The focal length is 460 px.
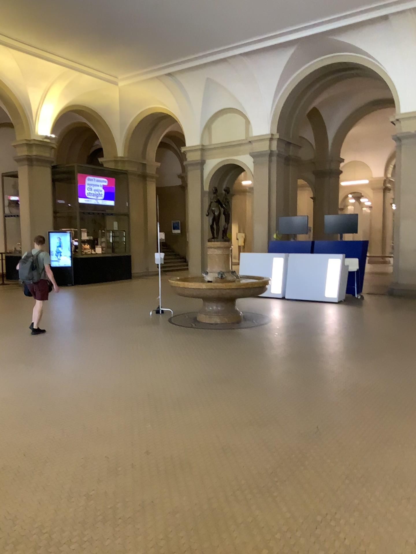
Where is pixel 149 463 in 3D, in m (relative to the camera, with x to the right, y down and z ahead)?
(-0.40, 1.34, 3.20)

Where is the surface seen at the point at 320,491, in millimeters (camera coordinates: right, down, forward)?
(702, 1363, 2842)

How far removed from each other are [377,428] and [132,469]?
6.47 ft

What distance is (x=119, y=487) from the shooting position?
2904 millimetres

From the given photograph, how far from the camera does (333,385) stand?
4.70 meters

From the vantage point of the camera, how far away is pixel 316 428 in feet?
12.3

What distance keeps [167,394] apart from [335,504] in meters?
2.18

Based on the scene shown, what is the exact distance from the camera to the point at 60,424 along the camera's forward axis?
3848 millimetres

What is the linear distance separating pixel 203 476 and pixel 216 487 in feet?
0.51

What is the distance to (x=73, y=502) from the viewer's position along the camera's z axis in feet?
9.00

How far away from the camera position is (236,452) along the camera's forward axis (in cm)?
336

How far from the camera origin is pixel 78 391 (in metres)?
4.59

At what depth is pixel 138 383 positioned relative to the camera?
15.9 ft

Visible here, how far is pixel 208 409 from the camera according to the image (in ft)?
13.7

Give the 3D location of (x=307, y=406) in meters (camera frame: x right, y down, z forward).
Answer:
(0.92, 1.24, 4.19)
